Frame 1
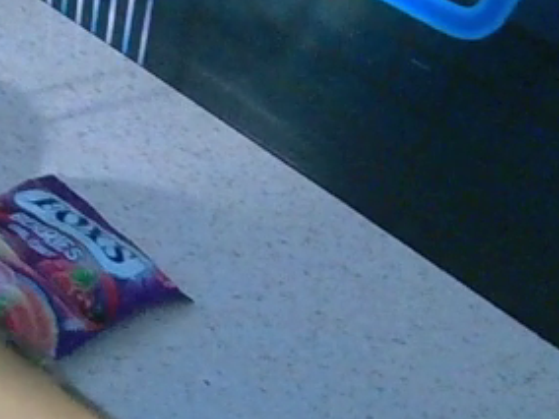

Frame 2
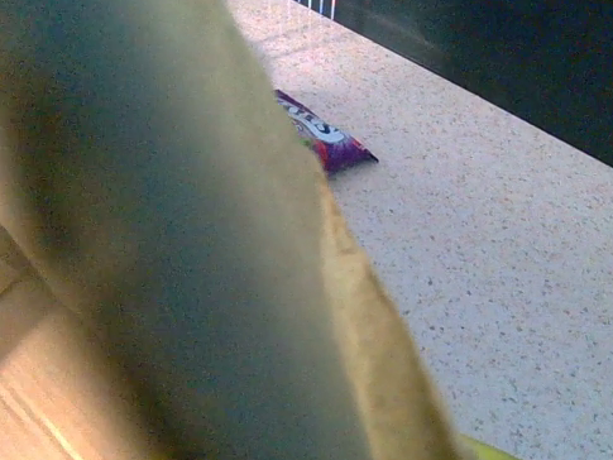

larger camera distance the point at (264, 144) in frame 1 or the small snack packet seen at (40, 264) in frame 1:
point at (264, 144) in frame 1
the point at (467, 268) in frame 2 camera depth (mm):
366
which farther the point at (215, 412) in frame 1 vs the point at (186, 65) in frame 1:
point at (186, 65) in frame 1
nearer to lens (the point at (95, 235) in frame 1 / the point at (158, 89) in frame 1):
point at (95, 235) in frame 1
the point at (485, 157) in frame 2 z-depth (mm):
440
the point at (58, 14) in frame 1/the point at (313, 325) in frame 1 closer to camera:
point at (313, 325) in frame 1
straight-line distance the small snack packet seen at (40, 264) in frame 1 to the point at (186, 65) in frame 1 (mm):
247
